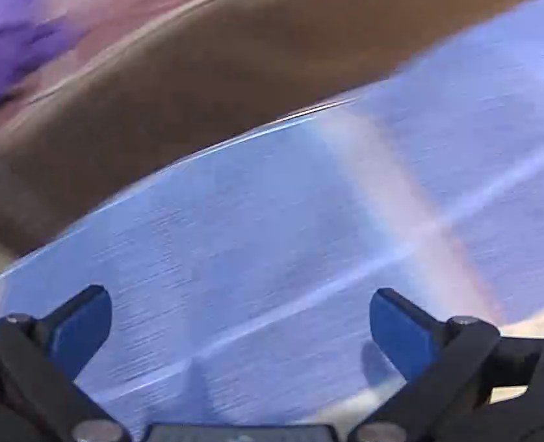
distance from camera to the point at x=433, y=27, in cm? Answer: Around 79.5 cm.
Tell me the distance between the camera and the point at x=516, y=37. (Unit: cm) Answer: Around 33.8 cm.
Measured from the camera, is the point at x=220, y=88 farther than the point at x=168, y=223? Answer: Yes.
